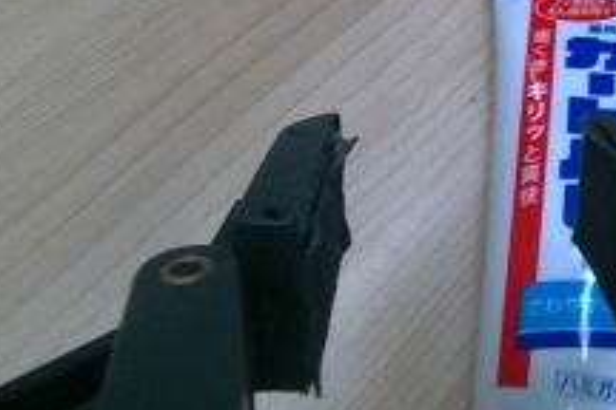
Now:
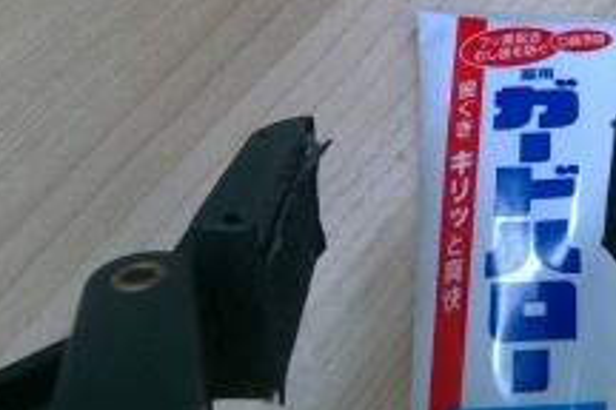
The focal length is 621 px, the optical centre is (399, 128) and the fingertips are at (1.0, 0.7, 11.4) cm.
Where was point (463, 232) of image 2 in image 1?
[539, 143]
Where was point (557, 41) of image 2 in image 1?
out of view
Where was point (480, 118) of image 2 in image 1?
[553, 58]
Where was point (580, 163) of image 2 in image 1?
out of view
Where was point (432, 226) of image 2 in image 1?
[508, 143]
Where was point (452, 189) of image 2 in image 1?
[529, 111]
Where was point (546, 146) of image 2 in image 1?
[611, 84]
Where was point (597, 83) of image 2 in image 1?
out of view
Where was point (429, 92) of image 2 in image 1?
[505, 40]
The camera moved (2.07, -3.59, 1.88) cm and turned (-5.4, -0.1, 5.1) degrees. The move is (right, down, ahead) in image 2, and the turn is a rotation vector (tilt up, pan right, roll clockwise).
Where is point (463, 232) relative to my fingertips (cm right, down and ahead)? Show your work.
Same point in image 1: (539, 143)
Lens distortion: small
Corrected for the turn = (539, 143) rotated by (5.4, 0.1, -5.1) degrees = (539, 72)
Disparity in y = 72 - 232 = -160 px
Pixels from centre = 72 - 128 = -56 px
Depth = (focal length * move down - pixels from centre * move ahead) / disparity = (621 * (-3.59) - (-56) * 1.88) / (-160) = (-2229.39 - (-105.28)) / (-160) = -2124.11 / (-160) = 13.3 cm
Right of the camera = (x - centre x) * depth / focal length = (463 - 399) * 13.3 / 621 = 1.4 cm
Down from the camera = (y - centre y) * depth / focal length = (232 - 128) * 13.3 / 621 = 2.2 cm
From the fingertips = (right, down, depth) - fingertips = (1.4, 2.2, 13.3) - (1.0, 0.7, 11.4) = (0.4, 1.5, 1.9) cm
Between the fingers? no
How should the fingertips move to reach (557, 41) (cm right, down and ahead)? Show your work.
Same point in image 1: out of view, so can't triangulate
Estimated depth ≈ 15.7 cm
Right of the camera = (x - centre x) * depth / focal length = (557 - 399) * 15.7 / 621 = 4.0 cm
Down from the camera = (y - centre y) * depth / focal length = (41 - 128) * 15.7 / 621 = -2.2 cm
From the fingertips = (right, down, depth) - fingertips = (4.0, -2.2, 15.7) - (1.0, 0.7, 11.4) = (3.0, -2.9, 4.3) cm
Between the fingers? no
